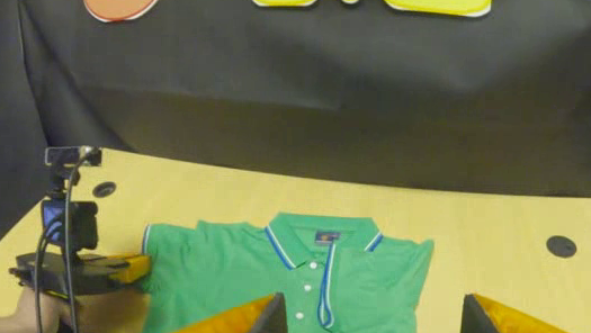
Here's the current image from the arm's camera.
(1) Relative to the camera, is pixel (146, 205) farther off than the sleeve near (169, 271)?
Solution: Yes
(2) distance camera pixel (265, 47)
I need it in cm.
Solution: 53.1 cm
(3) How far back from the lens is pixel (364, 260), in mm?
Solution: 493 mm
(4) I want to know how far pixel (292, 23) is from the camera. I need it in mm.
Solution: 495 mm
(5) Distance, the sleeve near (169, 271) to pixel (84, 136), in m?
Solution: 0.552 m
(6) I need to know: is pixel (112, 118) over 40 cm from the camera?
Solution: Yes
